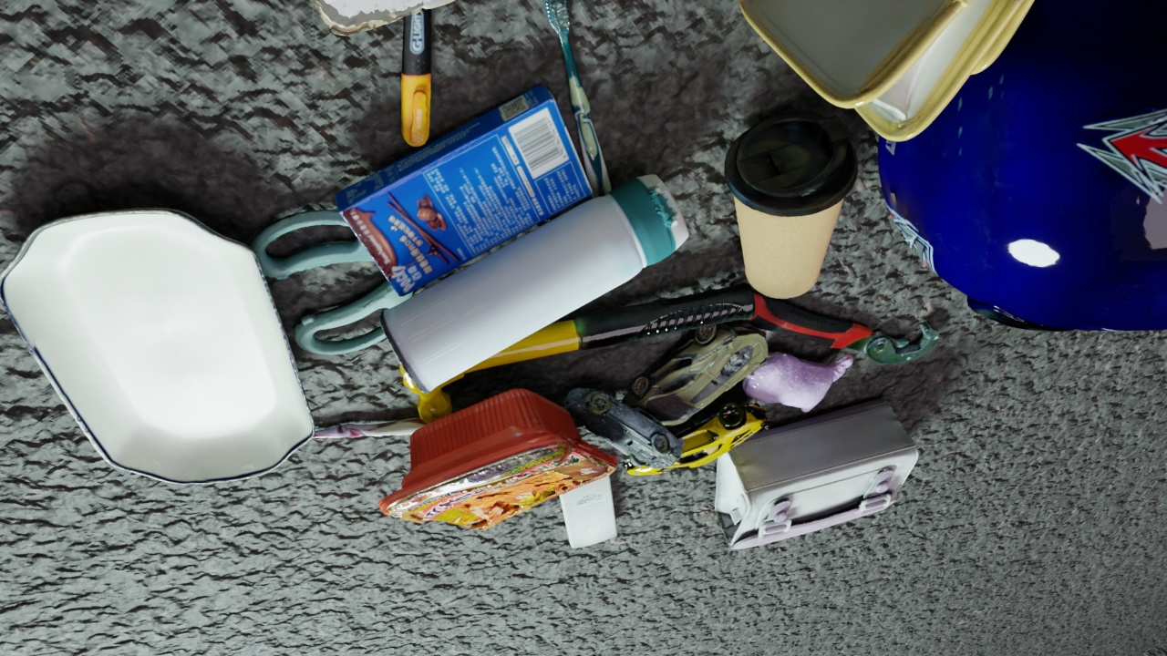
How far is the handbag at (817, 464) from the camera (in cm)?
92.9
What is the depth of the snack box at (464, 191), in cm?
57.2
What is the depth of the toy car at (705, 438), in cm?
83.9
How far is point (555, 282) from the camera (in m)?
0.56
